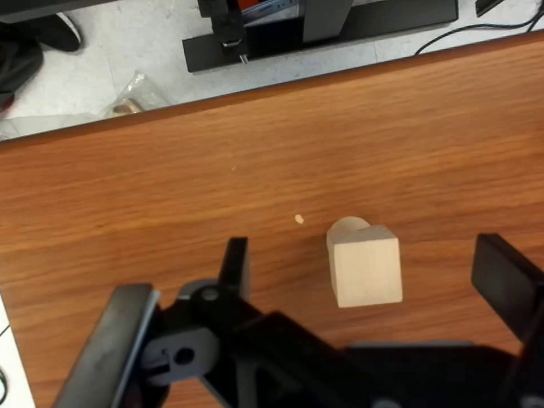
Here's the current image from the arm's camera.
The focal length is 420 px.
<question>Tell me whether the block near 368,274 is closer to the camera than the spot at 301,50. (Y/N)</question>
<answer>Y</answer>
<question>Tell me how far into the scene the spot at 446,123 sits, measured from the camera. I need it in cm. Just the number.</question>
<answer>24</answer>
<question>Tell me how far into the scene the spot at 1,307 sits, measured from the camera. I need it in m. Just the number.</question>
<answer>1.12</answer>
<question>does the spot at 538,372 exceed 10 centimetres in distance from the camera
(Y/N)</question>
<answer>N</answer>
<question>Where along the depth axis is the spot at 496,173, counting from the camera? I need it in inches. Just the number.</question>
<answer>10</answer>
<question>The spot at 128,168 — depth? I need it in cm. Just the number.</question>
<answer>26</answer>
